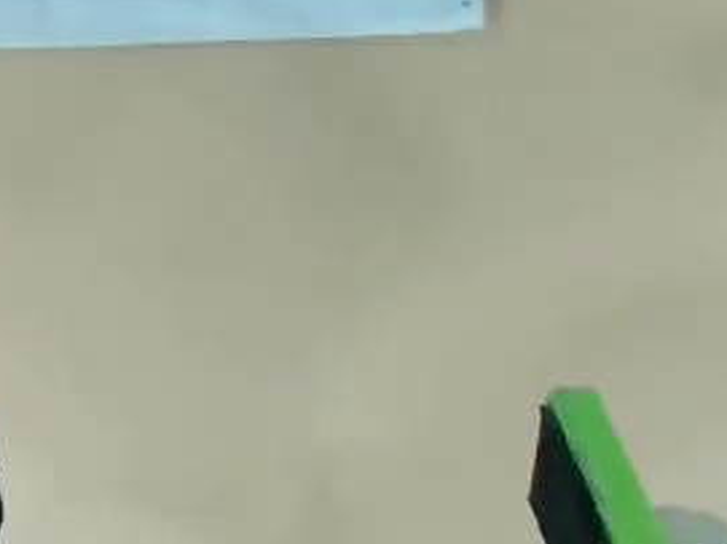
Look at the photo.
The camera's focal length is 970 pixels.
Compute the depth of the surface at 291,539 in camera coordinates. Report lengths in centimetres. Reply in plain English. The camera sees the surface at 291,539 at a depth of 38.6 cm.
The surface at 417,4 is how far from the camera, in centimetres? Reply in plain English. The distance from the camera to the surface at 417,4 is 28.3 cm.
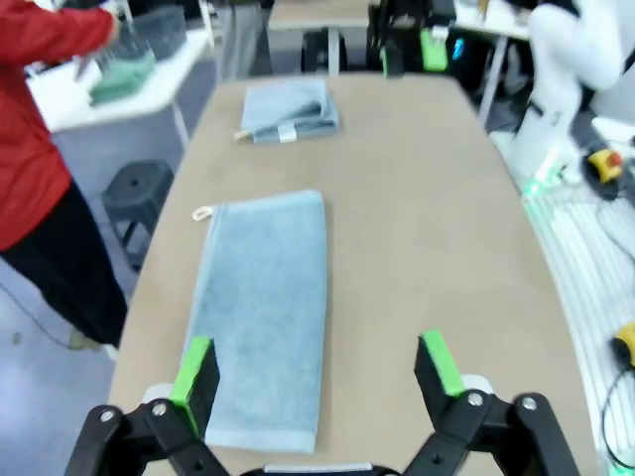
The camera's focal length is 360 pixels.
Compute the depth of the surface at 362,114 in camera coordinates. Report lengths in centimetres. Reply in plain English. The camera sees the surface at 362,114 at a depth of 70.0 cm.
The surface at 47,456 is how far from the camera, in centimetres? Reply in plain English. The distance from the camera to the surface at 47,456 is 100.3 cm.
